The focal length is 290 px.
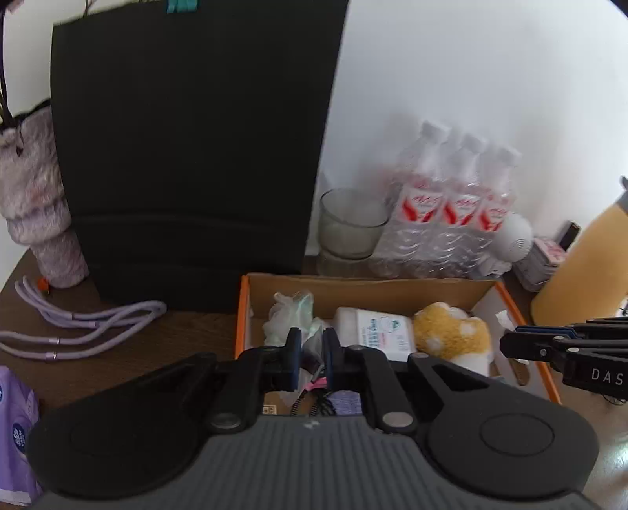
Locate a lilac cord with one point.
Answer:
[79, 322]

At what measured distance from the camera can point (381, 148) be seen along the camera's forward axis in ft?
1.099

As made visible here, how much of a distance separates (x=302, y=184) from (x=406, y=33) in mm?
215

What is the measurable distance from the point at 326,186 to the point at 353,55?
168 mm

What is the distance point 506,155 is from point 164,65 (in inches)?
15.58

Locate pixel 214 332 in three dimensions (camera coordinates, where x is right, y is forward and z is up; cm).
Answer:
(-11.1, 31.1, -7.8)

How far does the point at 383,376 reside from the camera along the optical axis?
0.265ft

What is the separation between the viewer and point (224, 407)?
0.208ft

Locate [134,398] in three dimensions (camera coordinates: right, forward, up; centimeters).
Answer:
(-4.7, 6.0, -3.5)

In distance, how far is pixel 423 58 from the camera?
0.254 metres

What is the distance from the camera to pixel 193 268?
0.290 m

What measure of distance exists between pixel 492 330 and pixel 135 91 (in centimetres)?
47.3

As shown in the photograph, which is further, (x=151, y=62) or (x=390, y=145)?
(x=390, y=145)

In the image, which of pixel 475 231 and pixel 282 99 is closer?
pixel 282 99

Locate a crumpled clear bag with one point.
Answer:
[291, 310]

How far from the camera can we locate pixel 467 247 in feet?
1.284

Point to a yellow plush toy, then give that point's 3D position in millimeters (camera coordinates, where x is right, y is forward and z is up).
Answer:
[451, 334], at (154, 293, -79)

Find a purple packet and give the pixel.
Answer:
(16, 432)

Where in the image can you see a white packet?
[377, 330]

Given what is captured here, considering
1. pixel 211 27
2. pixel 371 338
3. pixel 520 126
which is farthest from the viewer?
pixel 520 126

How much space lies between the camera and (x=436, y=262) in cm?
40.4

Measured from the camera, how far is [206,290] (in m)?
0.309

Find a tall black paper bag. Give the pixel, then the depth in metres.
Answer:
[188, 149], 0.207 metres
